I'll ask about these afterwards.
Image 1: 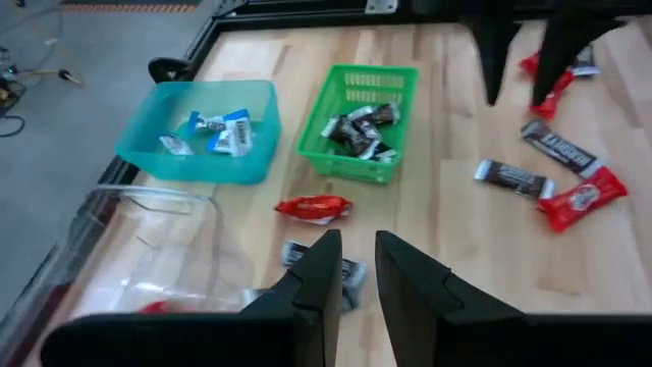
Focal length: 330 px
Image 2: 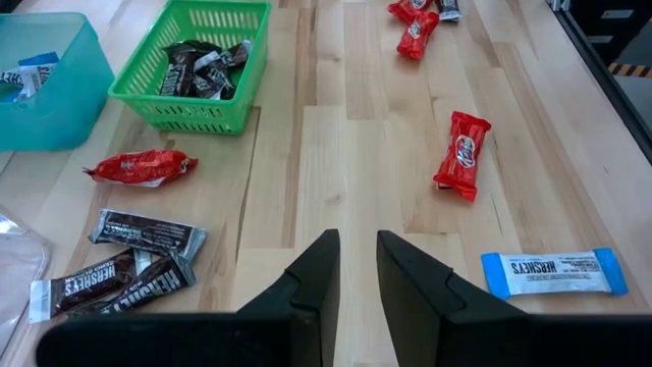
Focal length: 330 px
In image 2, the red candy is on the left.
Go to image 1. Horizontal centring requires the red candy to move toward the left.
